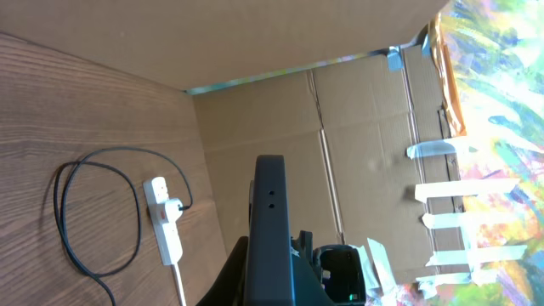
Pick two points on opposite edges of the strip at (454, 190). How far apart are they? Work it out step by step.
Real size ≈ 33.0 cm
Endpoints: (414, 194), (516, 184)
Size in pixels = √((516 − 414)² + (194 − 184)²) = 102 px
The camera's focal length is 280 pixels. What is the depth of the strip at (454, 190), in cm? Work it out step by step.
Distance = focal length × real size ÷ size in pixels = 280 × 33.0 ÷ 102 = 90.6 cm
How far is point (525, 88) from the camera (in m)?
0.887
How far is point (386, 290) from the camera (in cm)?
97.7
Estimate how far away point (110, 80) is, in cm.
59.2
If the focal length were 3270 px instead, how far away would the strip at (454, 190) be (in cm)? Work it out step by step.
Distance = focal length × real size ÷ size in pixels = 3270 × 33.0 ÷ 102 = 1057.9 cm
